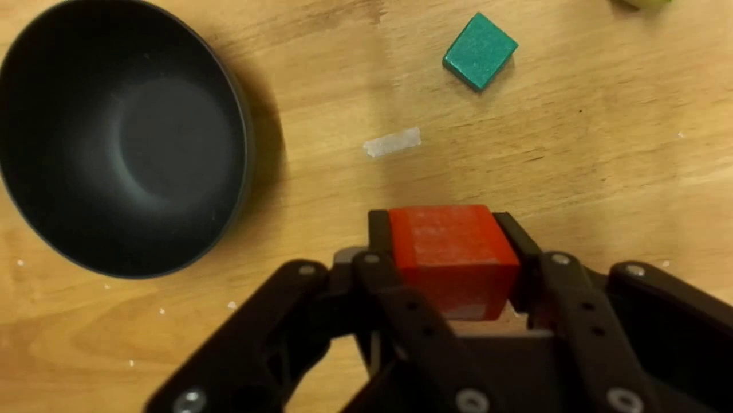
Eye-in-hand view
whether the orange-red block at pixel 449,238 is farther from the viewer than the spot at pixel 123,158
no
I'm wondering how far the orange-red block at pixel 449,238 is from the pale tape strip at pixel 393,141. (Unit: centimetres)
16.7
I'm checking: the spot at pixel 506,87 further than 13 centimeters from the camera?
yes
